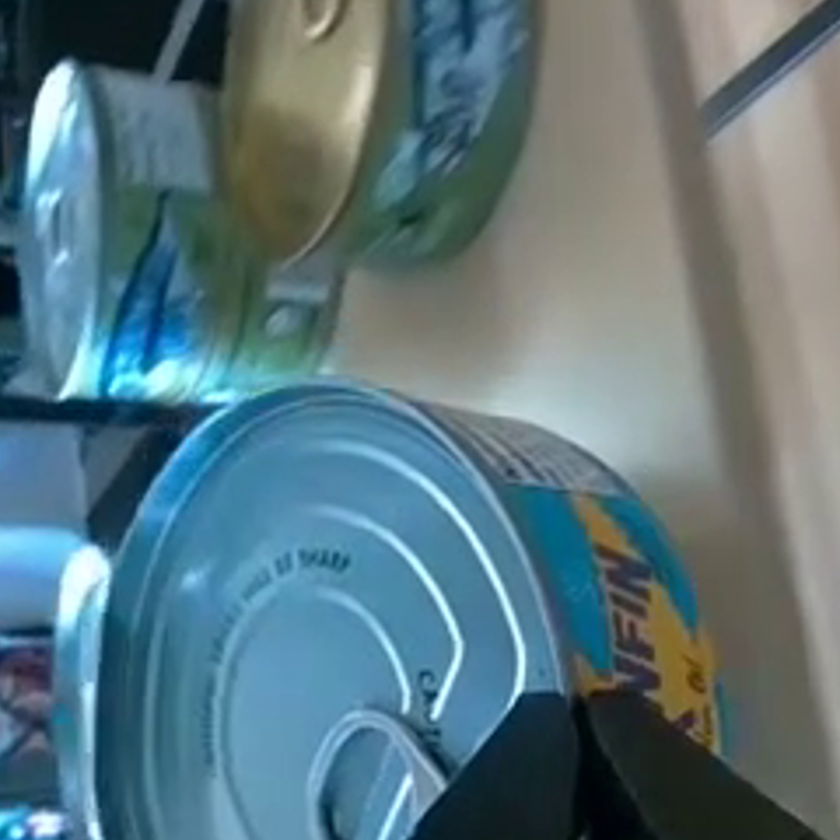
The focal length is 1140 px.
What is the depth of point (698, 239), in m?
0.183
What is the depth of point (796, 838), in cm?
7.4
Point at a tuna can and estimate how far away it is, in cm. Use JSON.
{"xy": [383, 15], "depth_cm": 19.8}
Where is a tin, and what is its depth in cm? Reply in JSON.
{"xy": [166, 316], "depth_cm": 27.9}
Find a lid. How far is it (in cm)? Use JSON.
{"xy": [64, 208], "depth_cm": 29.0}
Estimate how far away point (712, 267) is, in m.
0.183
